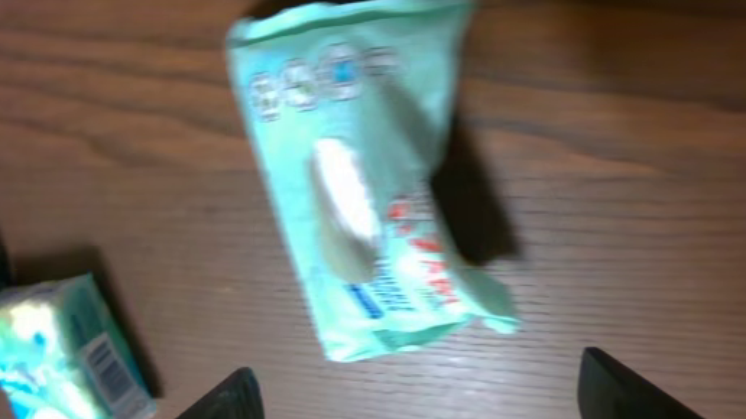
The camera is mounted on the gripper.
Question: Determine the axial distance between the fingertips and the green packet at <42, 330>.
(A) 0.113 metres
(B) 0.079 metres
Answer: B

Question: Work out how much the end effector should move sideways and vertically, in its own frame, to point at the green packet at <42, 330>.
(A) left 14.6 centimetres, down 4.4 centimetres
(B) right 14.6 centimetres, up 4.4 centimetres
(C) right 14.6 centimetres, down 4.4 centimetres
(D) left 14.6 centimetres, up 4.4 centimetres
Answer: A

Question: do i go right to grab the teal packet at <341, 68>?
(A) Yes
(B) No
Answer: B

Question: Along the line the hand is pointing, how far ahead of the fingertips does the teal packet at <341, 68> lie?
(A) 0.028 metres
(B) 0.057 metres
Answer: B

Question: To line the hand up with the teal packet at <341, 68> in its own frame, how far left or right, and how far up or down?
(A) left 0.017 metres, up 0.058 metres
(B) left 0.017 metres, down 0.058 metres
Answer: A

